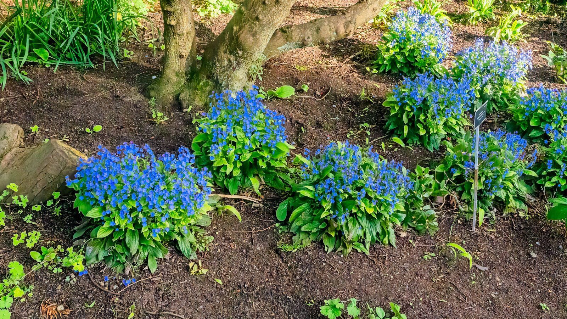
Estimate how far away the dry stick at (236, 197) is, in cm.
319.1
